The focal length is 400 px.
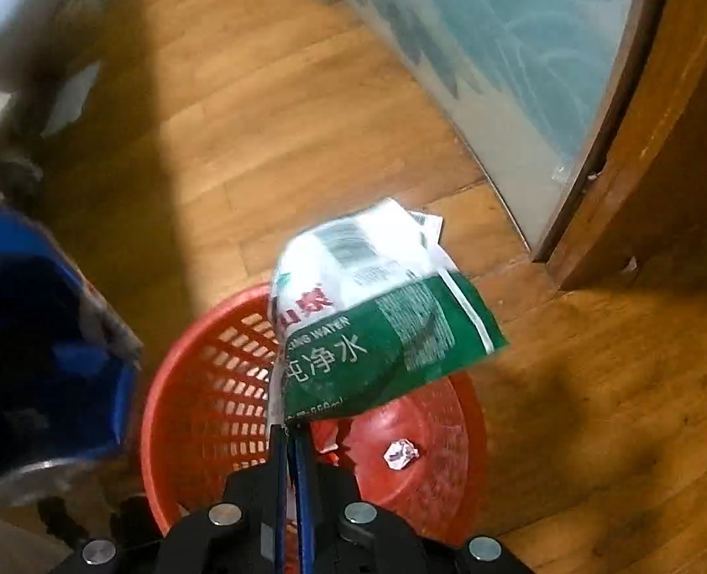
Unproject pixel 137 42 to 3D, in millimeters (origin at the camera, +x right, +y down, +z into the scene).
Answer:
(-604, -776, 934)

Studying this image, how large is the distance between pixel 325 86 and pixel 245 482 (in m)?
0.731

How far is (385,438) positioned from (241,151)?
537mm

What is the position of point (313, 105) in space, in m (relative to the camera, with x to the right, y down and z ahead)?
(-0.060, -0.331, 0.677)

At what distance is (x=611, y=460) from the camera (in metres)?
0.420

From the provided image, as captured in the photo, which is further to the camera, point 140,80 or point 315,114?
point 140,80

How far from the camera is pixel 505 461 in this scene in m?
0.454

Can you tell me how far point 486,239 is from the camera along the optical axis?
21.33 inches

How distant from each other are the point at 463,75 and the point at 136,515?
72.6 centimetres

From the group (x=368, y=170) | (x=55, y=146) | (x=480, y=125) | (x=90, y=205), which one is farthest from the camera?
(x=55, y=146)

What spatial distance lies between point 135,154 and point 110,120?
8.25 inches

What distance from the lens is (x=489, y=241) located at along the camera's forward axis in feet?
1.769

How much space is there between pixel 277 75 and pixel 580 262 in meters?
0.641

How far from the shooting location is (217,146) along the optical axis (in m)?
0.701

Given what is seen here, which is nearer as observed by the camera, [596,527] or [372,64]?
[596,527]

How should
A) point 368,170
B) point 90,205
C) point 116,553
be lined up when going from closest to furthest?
point 116,553, point 368,170, point 90,205

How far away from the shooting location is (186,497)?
13.28 inches

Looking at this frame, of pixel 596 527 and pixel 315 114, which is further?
pixel 315 114

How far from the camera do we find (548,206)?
1.268 feet

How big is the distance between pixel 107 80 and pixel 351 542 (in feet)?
4.204

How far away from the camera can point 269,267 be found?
599 millimetres

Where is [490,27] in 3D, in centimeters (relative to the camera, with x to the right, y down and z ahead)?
(13.3, -23.5, 29.5)

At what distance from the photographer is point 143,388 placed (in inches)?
23.10
